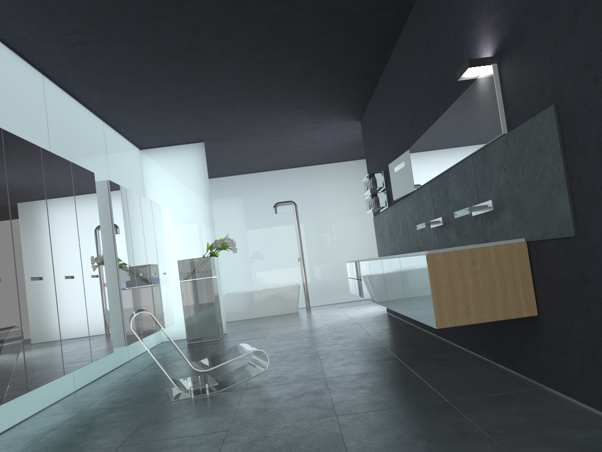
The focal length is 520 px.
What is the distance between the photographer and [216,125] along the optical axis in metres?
9.28

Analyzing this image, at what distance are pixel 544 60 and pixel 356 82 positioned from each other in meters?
5.00

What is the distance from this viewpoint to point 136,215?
803cm

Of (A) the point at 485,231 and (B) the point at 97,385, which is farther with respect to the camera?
(B) the point at 97,385

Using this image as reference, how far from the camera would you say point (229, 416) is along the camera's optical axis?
4089 mm

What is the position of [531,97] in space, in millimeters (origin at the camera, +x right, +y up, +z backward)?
(1515, 921, -3432)

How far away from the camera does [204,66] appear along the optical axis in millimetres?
6677

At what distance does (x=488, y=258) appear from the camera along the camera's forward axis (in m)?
3.73

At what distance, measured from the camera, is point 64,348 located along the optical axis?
5021 millimetres

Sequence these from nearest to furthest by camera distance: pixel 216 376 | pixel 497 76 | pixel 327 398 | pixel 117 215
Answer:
pixel 497 76, pixel 327 398, pixel 216 376, pixel 117 215

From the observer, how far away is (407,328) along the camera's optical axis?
7651mm

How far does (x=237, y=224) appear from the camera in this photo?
14.0 meters

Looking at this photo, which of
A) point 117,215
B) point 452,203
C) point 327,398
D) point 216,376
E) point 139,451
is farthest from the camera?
point 117,215

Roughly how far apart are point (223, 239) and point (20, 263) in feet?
17.7

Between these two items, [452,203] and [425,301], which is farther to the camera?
[452,203]

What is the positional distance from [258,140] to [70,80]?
183 inches

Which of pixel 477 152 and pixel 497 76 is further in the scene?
pixel 477 152

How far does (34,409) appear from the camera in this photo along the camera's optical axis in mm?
5101

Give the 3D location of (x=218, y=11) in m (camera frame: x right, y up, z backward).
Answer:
(-0.85, 2.31, -5.34)

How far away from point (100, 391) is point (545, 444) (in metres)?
4.77

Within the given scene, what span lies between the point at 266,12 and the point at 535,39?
10.1 ft

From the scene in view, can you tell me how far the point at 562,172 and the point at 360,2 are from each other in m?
3.33

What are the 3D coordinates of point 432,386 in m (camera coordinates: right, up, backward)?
(1.06, -1.20, -4.20)
